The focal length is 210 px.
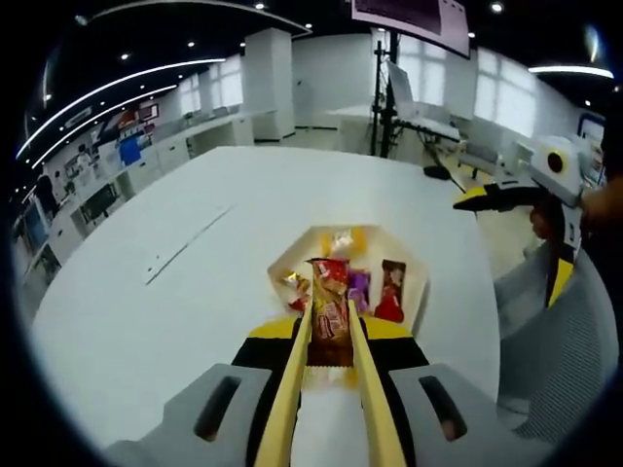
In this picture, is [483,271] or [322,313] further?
[483,271]

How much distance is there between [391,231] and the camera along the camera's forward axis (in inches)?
15.03

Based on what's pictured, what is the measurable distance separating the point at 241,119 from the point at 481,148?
3.314 m

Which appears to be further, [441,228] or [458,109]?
[458,109]

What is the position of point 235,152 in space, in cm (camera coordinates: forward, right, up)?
(86.0, -43.6, 37.3)

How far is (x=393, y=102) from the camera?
2.523ft

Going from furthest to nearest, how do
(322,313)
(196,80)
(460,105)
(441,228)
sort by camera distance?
1. (196,80)
2. (460,105)
3. (441,228)
4. (322,313)

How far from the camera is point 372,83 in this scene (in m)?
3.365

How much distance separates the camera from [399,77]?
661 mm

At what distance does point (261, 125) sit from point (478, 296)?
14.653 ft

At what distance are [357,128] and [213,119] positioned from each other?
10.492 feet

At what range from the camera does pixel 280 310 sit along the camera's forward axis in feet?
0.836

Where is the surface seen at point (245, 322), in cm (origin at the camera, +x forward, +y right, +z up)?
(23.8, -10.7, -12.2)

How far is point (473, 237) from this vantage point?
359 millimetres

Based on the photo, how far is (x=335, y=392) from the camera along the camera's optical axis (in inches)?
6.70

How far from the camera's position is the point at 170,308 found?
0.785ft

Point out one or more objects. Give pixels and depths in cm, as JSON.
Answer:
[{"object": "desk", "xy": [195, 292], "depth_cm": 27.0}, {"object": "red snack", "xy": [330, 304], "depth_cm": 13.1}, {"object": "tray", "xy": [414, 282], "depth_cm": 27.0}]

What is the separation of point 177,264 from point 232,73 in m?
5.421
